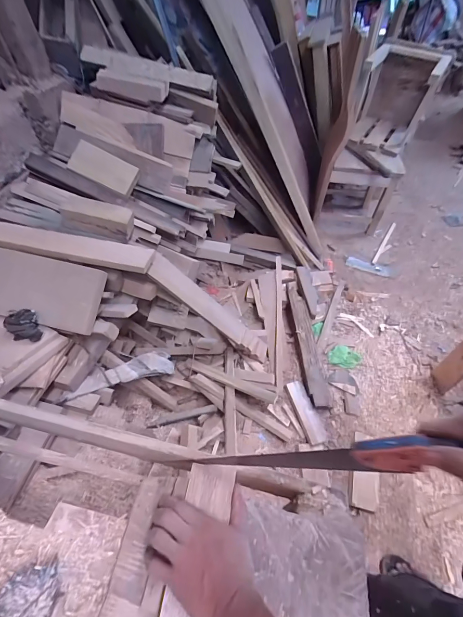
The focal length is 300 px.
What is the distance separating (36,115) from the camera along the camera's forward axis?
1.03 meters

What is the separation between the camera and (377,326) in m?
1.67

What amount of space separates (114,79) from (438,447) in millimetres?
1395

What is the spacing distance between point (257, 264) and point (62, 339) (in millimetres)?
1183

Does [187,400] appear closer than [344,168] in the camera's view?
Yes

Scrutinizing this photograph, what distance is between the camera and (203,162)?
125.6 centimetres

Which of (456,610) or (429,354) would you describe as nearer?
(456,610)

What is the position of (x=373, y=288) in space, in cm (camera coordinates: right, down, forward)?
(90.1, -12.4, 189.1)

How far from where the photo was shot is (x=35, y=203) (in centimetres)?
100.4

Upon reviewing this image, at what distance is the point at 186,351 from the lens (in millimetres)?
1308

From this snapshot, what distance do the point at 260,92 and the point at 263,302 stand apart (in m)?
0.90

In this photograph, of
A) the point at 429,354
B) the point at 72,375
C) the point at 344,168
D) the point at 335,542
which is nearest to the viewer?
the point at 335,542

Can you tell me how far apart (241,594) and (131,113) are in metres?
1.34

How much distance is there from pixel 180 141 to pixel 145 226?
38.8 cm

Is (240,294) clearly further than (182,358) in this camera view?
Yes

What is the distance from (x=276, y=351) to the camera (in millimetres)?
1395

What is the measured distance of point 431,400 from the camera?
4.565 ft

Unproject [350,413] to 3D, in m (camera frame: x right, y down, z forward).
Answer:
(0.504, 0.446, 1.265)

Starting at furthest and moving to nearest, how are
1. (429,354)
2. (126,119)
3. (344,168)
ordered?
(344,168)
(429,354)
(126,119)

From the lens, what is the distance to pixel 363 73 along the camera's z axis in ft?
6.85

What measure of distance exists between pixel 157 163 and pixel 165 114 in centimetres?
19.8

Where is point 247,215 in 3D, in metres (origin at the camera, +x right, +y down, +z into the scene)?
(0.094, -0.549, 1.764)

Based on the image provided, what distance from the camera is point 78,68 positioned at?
106.5 cm
